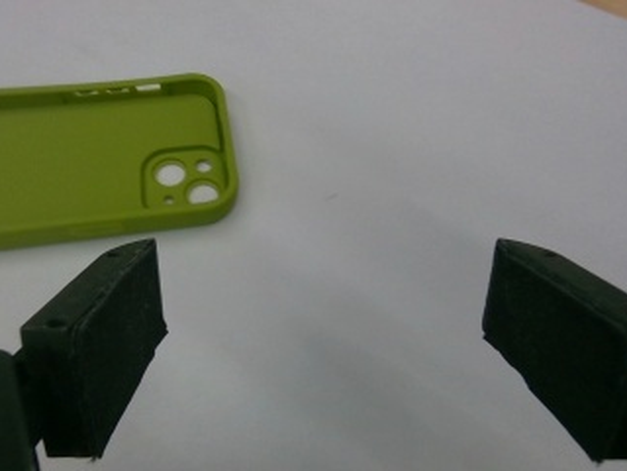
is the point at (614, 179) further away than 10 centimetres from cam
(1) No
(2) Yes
2
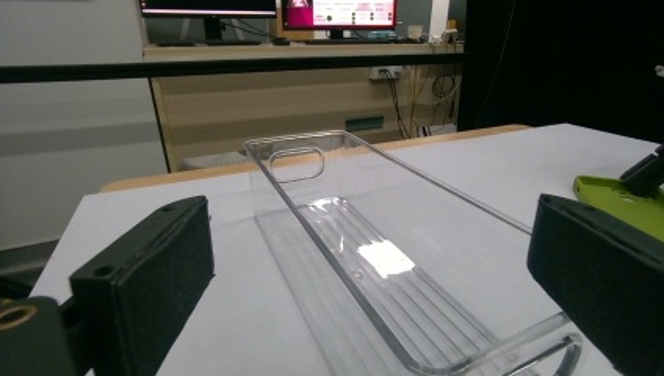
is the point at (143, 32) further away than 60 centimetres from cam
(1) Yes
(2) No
1
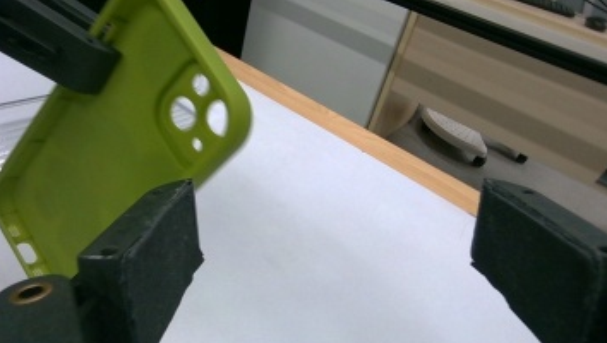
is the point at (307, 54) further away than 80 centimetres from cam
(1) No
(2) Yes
2
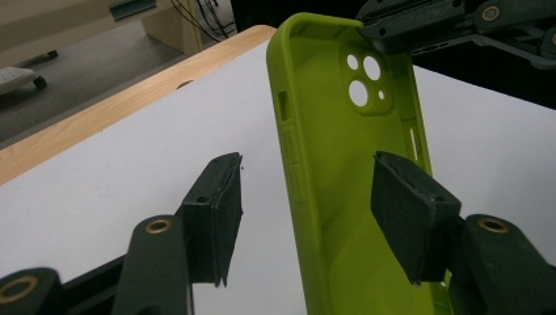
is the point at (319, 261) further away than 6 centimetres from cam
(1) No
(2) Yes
2
